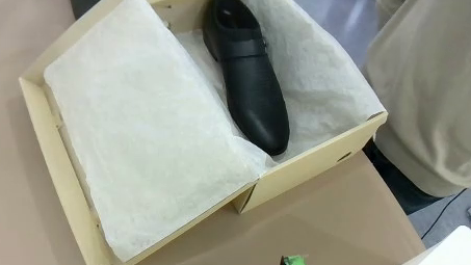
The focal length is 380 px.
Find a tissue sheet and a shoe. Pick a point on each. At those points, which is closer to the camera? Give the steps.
Tissue sheet: at (161, 156), depth ≈ 44.4 cm
Shoe: at (233, 38), depth ≈ 51.0 cm
Compare the depths: 44.4 < 51.0
Closer to the camera: tissue sheet
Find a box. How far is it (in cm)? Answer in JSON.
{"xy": [178, 2], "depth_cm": 55.2}
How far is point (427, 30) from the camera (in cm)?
49.3
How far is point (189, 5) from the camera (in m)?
0.569
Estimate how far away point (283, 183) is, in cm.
45.7
